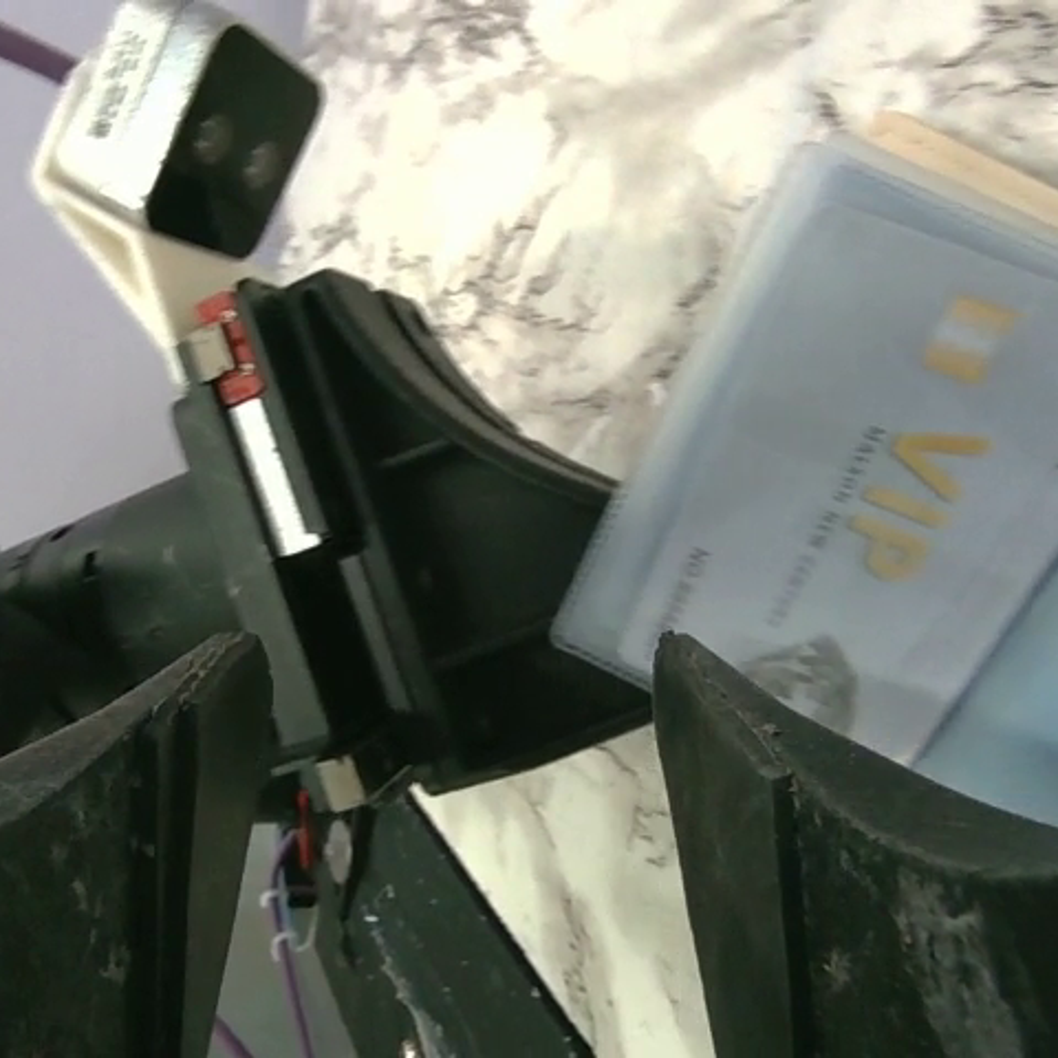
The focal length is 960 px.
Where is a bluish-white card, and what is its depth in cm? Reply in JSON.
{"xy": [948, 386], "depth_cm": 14.0}
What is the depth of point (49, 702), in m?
0.195
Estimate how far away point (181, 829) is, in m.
0.108
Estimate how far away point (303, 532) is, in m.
0.170
